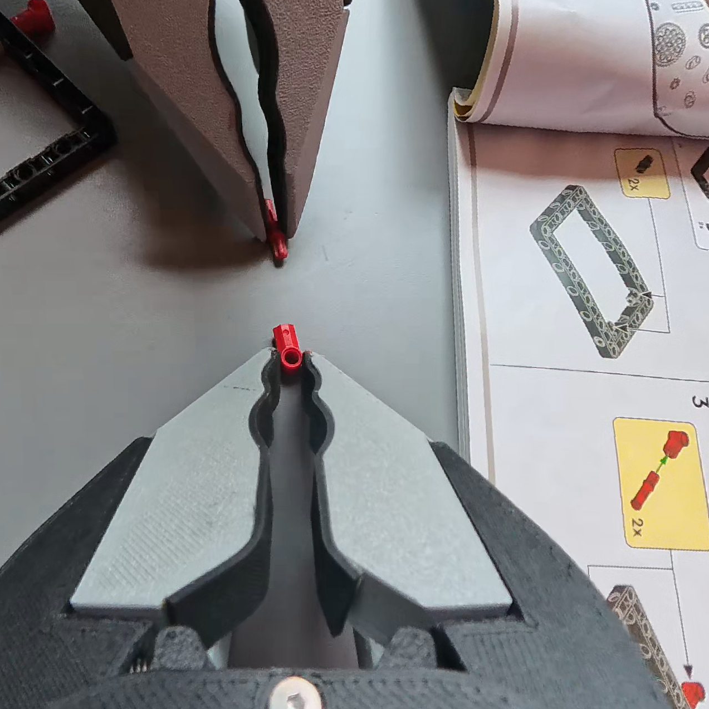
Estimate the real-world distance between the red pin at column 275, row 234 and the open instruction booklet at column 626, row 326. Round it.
Approximately 13 centimeters.
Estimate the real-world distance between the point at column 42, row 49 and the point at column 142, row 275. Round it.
Approximately 11 centimeters.
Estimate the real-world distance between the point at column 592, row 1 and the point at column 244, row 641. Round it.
Approximately 23 centimeters.
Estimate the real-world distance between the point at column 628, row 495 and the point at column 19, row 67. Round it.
Approximately 27 centimeters.
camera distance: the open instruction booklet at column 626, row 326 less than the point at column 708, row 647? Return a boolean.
False
